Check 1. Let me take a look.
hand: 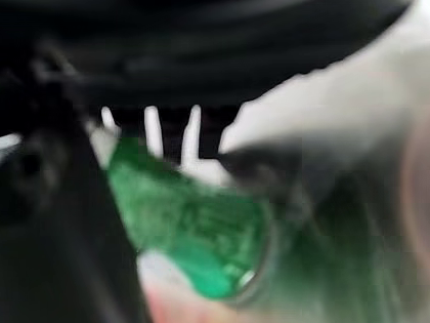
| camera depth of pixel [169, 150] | 14.1 centimetres |
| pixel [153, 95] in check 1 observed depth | 6.8 centimetres |
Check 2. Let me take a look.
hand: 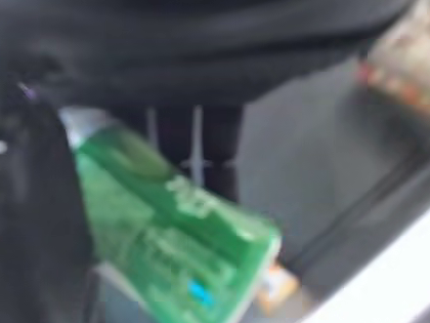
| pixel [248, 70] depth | 6.1 centimetres |
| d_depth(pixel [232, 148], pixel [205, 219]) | 5.1 centimetres |
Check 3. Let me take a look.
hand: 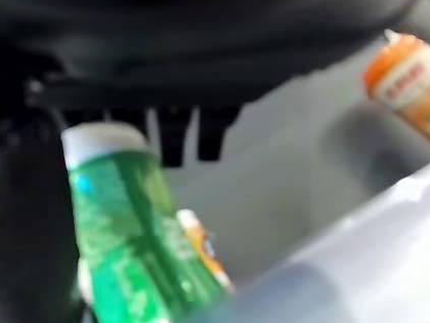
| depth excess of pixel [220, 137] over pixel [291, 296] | 5.5 centimetres |
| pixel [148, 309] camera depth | 8.3 centimetres |
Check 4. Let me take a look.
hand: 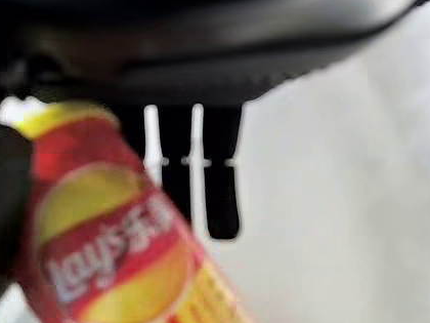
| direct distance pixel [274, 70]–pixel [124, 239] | 5.2 centimetres |
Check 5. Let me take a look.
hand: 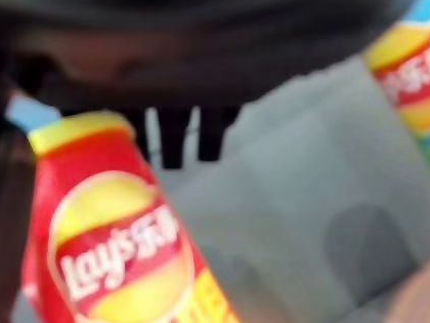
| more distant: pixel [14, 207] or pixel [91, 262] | Pixel [91, 262] |
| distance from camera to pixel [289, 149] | 27.3 centimetres |
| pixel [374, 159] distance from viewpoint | 27.8 centimetres |
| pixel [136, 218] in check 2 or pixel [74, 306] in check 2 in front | Pixel [74, 306] in check 2 |
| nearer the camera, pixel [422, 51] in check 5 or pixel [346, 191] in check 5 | Pixel [422, 51] in check 5 |
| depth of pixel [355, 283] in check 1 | 14.9 centimetres |
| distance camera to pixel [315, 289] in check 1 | 15.1 centimetres |
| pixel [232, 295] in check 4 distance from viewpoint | 9.0 centimetres |
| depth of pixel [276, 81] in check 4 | 7.0 centimetres |
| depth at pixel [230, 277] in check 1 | 12.4 centimetres |
